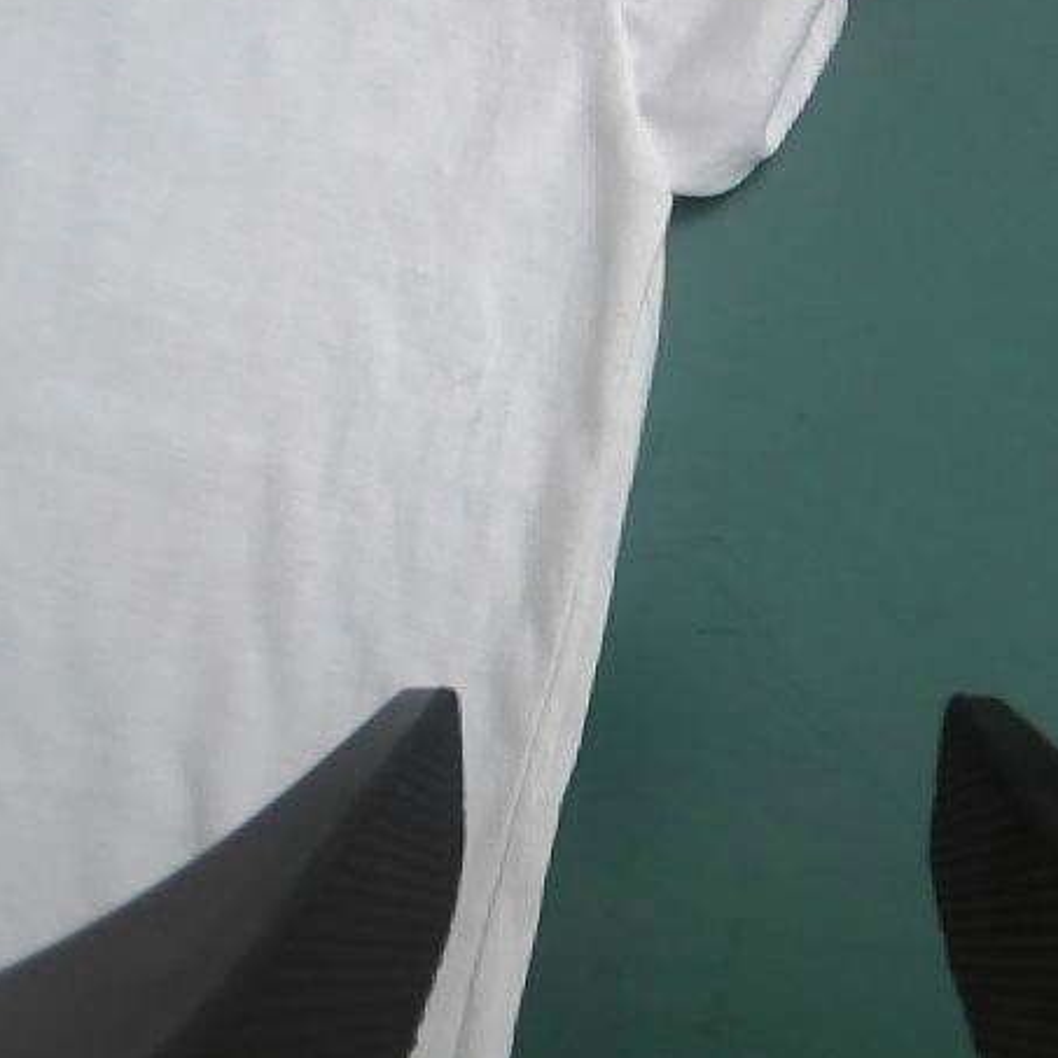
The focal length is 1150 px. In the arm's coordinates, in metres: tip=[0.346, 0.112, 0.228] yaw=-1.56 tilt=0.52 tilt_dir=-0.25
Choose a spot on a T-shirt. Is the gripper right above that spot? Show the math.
T-shirt: pixel (304, 234)
Spot straight below the gripper: (600, 695)
Offset right in the image ≈ -0.069 m
Offset up in the image ≈ 0.102 m
Image right, in the arm's axes = (cos(yaw), sin(yaw)) = (cos(-1.56), sin(-1.56)) = (0.011, -1.000)
Image up, in the arm's axes = (-sin(yaw), cos(yaw)) = (1.000, 0.011)
Move = offset right × image right + offset up × image up = -0.069 × (0.011, -1.000) + 0.102 × (1.000, 0.011) = (0.101, 0.070) m
New position = tip + move = (0.346, 0.112) + (0.101, 0.070) = (0.447, 0.182) m
Length of the move = √(0.101² + 0.070²) = 0.123 m
Lined up (within 0.02 m)? 0.123 ≥ 0.02, so no
